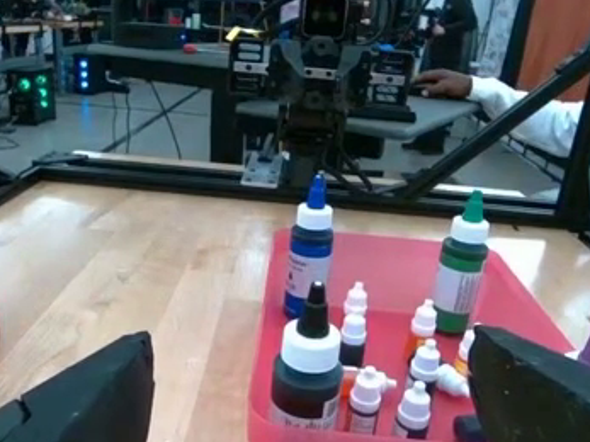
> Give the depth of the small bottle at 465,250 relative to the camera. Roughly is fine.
42cm
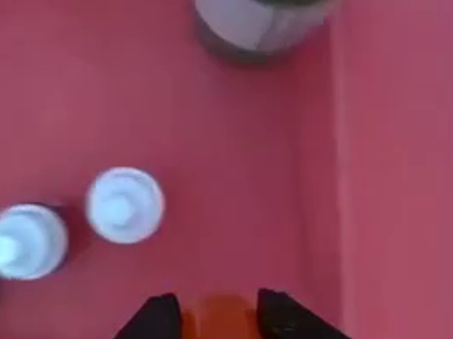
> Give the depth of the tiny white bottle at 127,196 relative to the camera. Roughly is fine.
14cm
